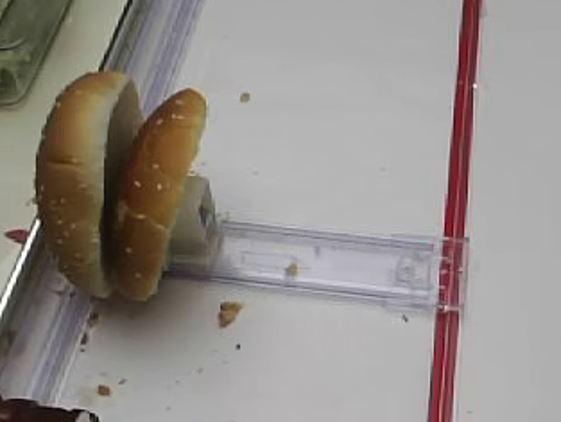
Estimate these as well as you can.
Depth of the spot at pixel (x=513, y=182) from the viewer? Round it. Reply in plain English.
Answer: The camera is 0.43 metres from the spot at pixel (x=513, y=182).
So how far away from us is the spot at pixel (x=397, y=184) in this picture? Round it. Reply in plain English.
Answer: The camera is 0.43 metres from the spot at pixel (x=397, y=184).
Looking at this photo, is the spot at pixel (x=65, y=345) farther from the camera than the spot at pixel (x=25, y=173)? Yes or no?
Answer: No.
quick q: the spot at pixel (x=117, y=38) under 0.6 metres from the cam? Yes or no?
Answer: Yes.
